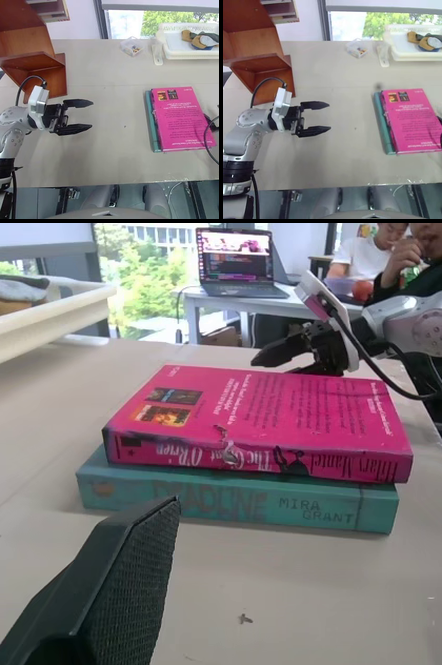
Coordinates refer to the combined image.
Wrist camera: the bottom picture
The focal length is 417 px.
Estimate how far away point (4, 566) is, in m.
0.249
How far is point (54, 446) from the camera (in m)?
0.366
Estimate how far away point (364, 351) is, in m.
0.427
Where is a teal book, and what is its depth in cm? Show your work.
Position in the image: (238, 504)
Endpoints: (76, 475), (397, 507)
Size in pixels = sqrt((397 - 76)^2 + (507 - 475)^2) = 323 px
Real size ≈ 23.0 cm
Distance from the camera = focal length * real size / size in pixels = 417 * 23.0 / 323 = 29.7 cm
